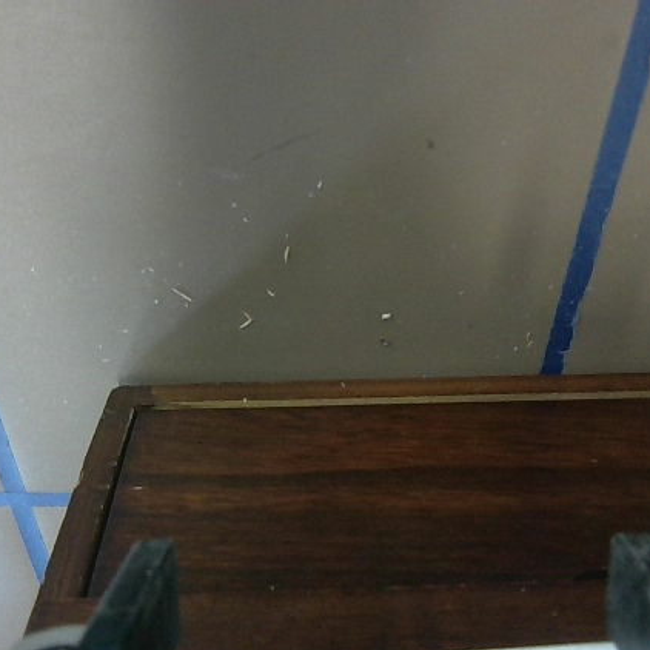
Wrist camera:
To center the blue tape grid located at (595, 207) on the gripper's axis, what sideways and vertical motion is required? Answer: You'd move 7.7 cm right and 7.4 cm up.
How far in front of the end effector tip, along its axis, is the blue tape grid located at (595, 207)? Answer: 11.5 cm or so.
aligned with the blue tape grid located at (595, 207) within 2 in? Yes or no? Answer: No.
